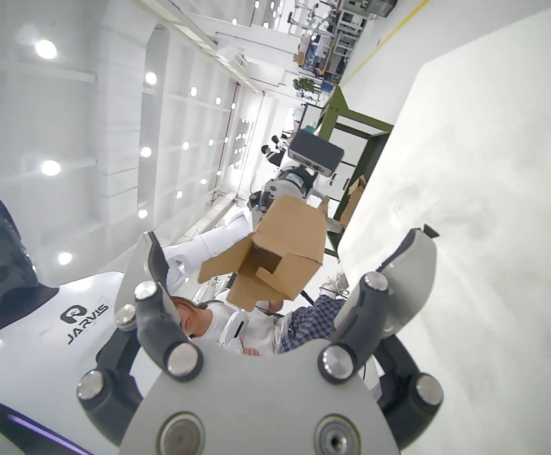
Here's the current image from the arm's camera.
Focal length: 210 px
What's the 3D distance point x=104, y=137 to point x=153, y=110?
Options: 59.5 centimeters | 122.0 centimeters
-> 122.0 centimeters
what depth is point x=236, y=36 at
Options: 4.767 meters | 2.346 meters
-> 4.767 meters
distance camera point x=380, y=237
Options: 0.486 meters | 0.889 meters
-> 0.486 meters
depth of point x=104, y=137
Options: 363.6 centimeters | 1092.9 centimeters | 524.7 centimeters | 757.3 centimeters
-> 363.6 centimeters
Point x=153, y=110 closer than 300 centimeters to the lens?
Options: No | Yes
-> No
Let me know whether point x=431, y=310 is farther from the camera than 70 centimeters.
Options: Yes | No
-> No
